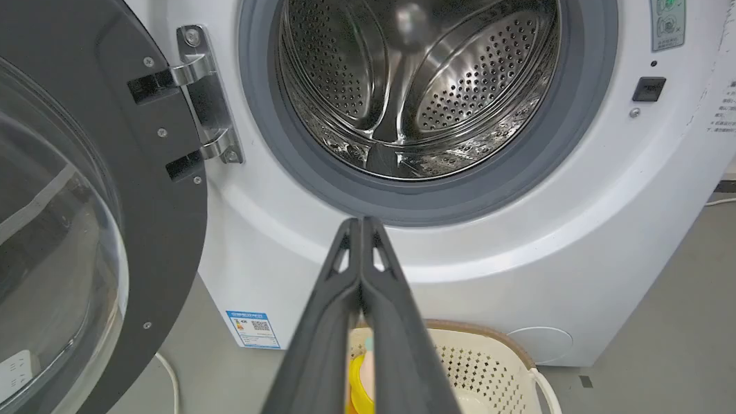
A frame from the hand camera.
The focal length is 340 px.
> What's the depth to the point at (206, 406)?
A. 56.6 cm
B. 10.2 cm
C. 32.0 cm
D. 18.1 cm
A.
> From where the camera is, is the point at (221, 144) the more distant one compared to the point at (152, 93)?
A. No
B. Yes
B.
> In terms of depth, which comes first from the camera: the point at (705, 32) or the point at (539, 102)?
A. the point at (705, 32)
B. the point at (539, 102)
A.
